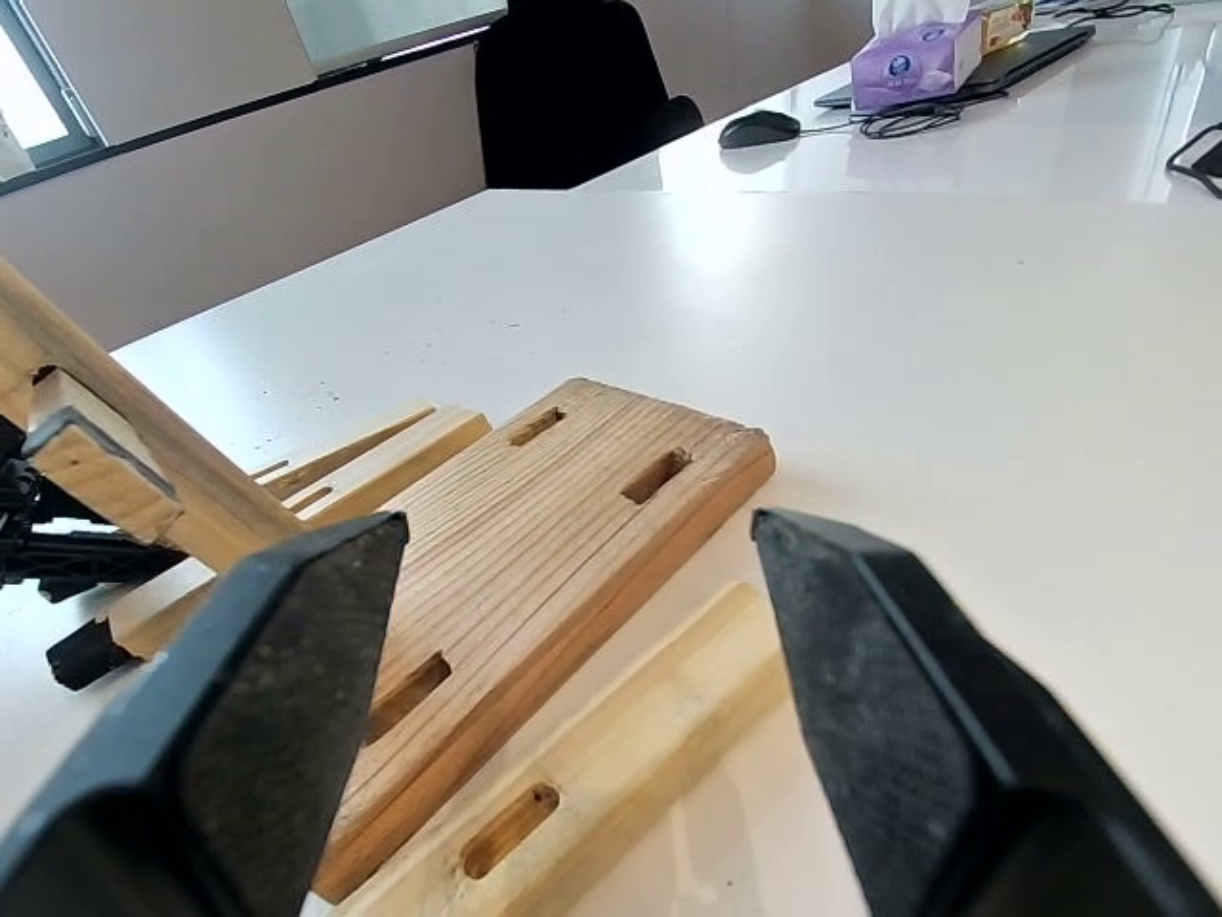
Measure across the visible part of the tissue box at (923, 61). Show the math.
True size ≈ 15.1 cm
Edge pixels: (852, 76), (981, 50)
Apparent size = √((981 − 852)² + (76 − 50)²) = 132 px
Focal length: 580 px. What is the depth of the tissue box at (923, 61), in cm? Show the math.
Depth = focal length × true size / apparent size = 580 × 15.1 / 132 = 66.3 cm
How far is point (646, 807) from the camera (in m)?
0.151
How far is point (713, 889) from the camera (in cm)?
13.8
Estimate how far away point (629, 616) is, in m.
0.213
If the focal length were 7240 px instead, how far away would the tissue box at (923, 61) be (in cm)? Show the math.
Depth = focal length × true size / apparent size = 7240 × 15.1 / 132 = 828.2 cm
